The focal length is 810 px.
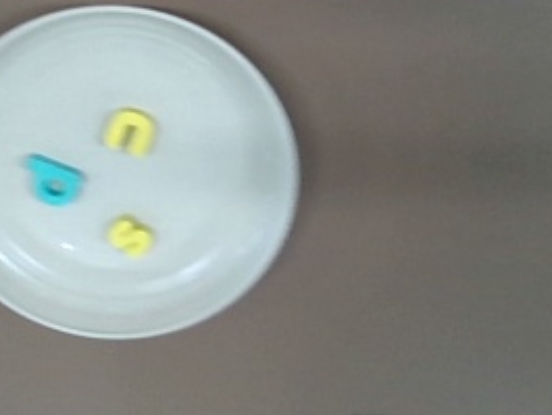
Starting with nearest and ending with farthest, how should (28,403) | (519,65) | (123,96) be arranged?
(123,96), (519,65), (28,403)

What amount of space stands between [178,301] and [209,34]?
16.6 centimetres

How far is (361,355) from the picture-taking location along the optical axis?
534 mm

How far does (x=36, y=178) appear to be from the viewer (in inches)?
17.38

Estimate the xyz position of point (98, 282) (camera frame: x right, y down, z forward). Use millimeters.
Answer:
(-106, 45, 478)

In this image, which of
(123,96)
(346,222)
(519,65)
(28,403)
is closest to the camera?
(123,96)

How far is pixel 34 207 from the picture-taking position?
17.84 inches

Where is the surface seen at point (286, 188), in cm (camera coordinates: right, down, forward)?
(0.5, -1.1, 45.2)

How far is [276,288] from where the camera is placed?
50.5cm

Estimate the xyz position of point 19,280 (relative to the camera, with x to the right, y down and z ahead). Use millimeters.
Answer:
(-152, 43, 467)

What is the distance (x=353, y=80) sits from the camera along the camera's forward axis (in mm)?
451

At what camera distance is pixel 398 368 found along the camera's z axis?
0.54m

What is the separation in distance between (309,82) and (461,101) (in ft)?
0.29

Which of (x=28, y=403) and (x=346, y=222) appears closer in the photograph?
(x=346, y=222)

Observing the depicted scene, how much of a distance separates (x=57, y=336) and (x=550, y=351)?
12.43 inches

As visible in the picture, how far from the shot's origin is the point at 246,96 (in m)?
0.43

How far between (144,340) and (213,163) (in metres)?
0.13

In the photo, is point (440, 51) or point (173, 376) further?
point (173, 376)

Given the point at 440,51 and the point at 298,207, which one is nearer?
the point at 440,51

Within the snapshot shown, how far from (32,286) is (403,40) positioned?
255 mm

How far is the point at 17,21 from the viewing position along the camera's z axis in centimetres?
41.1

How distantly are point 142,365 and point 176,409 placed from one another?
0.04 meters

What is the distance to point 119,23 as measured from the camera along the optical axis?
0.41 m
